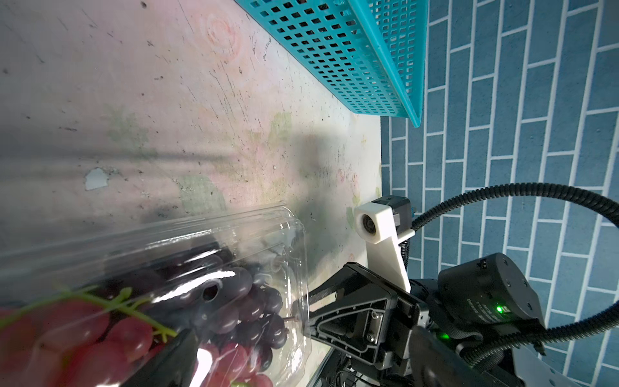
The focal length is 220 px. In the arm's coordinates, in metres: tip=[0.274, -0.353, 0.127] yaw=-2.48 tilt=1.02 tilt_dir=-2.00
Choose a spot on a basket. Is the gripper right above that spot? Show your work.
Basket: at (334, 50)
Where the gripper would land: (177, 274)
Offset right in the picture ≈ 0.125 m
Offset up in the picture ≈ 0.187 m
Picture right, in the arm's axes = (cos(yaw), sin(yaw)) = (cos(-2.48), sin(-2.48)) = (-0.789, -0.614)
Picture up, in the arm's axes = (-sin(yaw), cos(yaw)) = (0.614, -0.789)
Move = offset right × picture right + offset up × picture up = 0.125 × (-0.789, -0.614) + 0.187 × (0.614, -0.789) = (0.016, -0.224) m
Goal = tip + move = (0.274, -0.353) + (0.016, -0.224) = (0.290, -0.577) m
Length of the move = √(0.016² + (-0.224)²) = 0.225 m
Lined up (within 0.02 m)? 0.225 ≥ 0.02, so no
